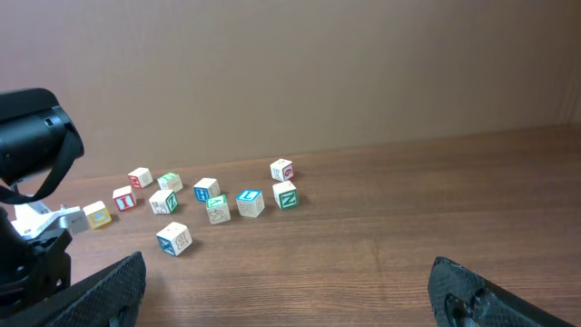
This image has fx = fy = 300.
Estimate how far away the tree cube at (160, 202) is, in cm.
46.7
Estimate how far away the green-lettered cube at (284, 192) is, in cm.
46.8
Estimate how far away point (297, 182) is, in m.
0.525
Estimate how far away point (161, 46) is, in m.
0.556
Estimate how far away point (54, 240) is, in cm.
25.5
